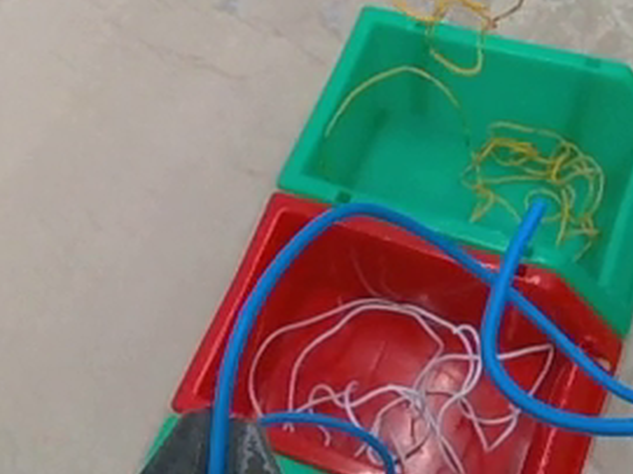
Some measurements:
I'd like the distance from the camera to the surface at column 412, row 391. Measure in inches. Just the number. 18.6
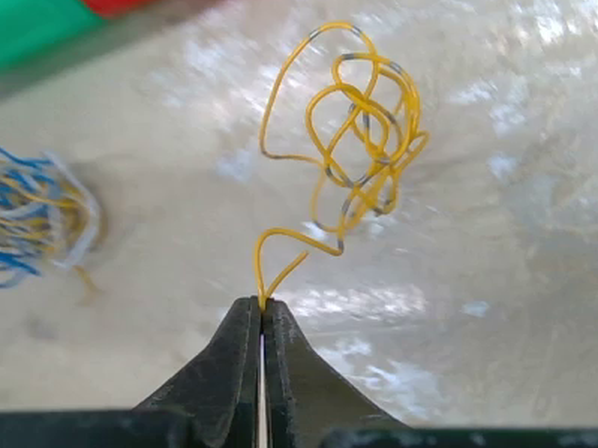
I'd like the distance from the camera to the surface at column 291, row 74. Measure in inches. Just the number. 9.6
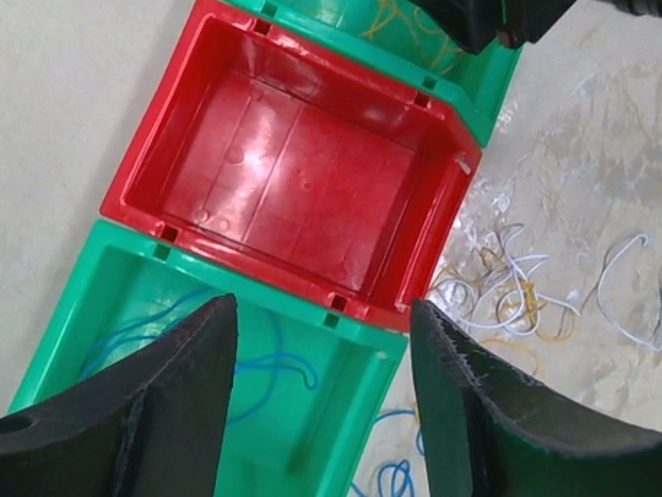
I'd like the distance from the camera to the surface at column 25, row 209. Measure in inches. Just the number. 13.5
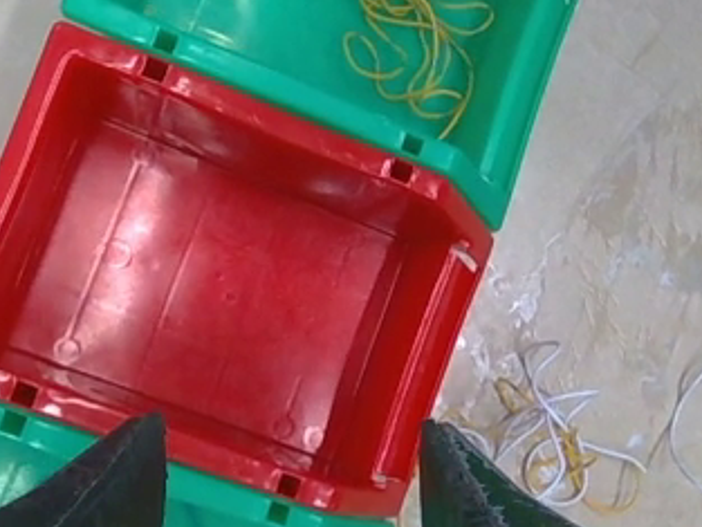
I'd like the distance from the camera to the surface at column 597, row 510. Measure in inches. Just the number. 15.5
